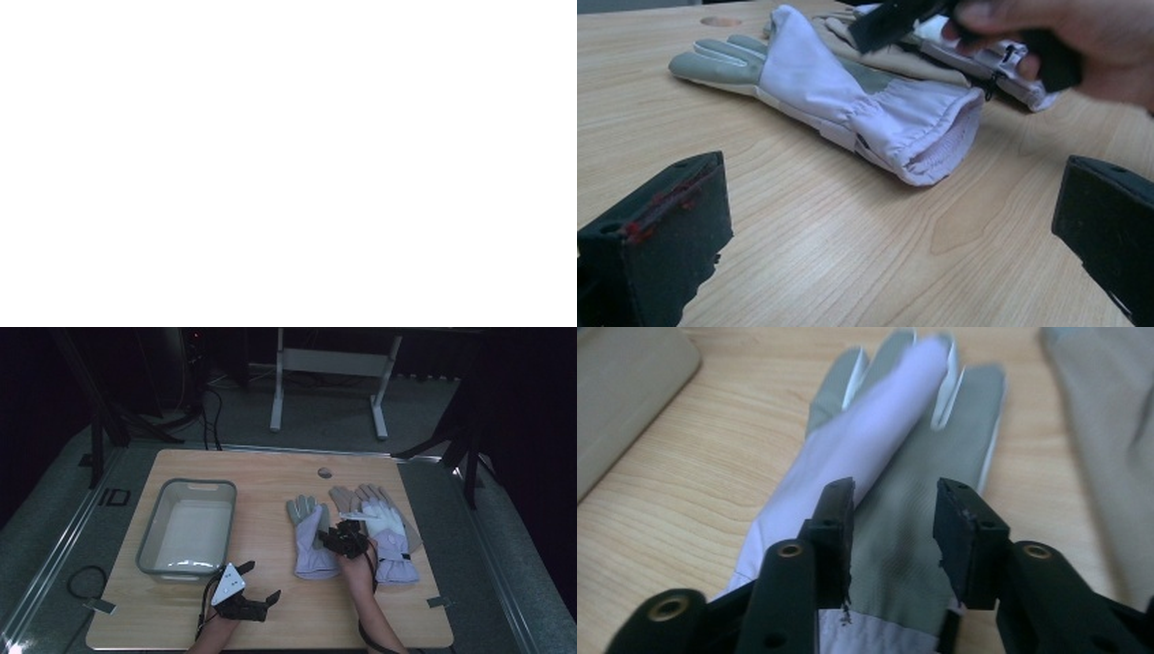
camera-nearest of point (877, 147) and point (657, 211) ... point (657, 211)
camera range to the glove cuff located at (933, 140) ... 0.198 metres
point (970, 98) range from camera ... 0.224 metres
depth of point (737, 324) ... 0.128 metres
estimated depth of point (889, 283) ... 0.152 metres
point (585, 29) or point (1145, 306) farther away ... point (585, 29)
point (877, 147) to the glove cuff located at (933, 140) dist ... 0.033 metres
